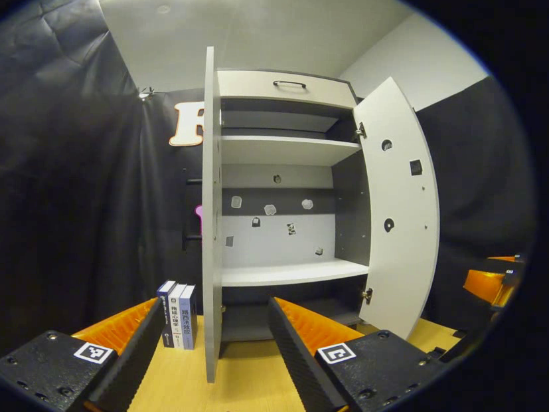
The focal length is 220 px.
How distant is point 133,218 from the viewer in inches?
30.91

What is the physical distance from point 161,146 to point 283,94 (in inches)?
25.39

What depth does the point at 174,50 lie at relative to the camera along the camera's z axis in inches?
42.49

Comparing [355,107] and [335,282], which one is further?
[335,282]

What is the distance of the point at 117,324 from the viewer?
0.08m

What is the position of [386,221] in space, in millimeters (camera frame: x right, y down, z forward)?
(296, 43, 500)

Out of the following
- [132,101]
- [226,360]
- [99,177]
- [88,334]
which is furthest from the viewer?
[132,101]

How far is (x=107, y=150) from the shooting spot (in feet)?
2.08

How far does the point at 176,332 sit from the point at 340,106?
96.2 centimetres

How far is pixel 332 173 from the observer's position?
854mm

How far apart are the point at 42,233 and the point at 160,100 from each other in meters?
0.96

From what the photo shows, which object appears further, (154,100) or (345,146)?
(154,100)

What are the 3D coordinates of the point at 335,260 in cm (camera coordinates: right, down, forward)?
(24.6, 23.0, 78.0)

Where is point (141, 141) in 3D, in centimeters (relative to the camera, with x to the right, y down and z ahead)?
(-62.8, -36.7, 83.9)

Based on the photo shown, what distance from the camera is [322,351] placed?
0.08 meters

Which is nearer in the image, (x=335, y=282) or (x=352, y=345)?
(x=352, y=345)

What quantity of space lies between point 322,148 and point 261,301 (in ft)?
2.20

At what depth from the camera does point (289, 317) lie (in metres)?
0.13

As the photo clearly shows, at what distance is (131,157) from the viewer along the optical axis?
2.603 feet

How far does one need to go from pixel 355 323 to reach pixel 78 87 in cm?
124.0

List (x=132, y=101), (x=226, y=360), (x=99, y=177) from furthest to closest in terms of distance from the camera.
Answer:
(x=132, y=101) → (x=99, y=177) → (x=226, y=360)

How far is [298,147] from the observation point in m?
0.62

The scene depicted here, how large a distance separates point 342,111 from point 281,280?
0.62 m
